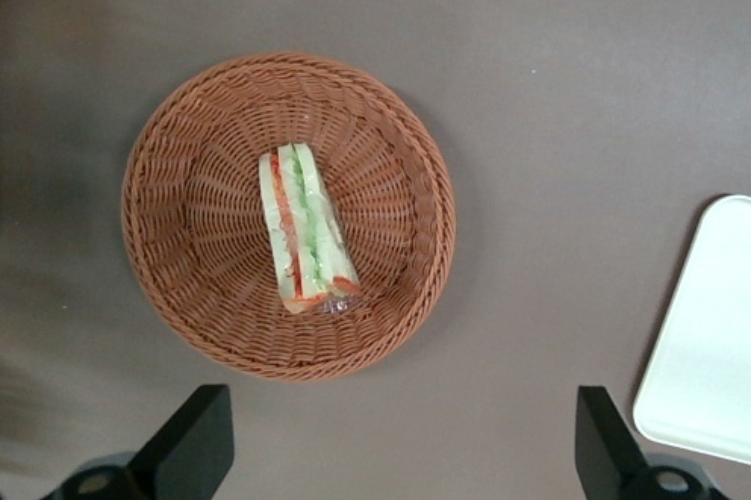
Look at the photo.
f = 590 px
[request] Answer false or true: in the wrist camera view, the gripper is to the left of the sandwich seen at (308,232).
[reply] false
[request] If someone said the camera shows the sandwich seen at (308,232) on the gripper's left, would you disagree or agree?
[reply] agree
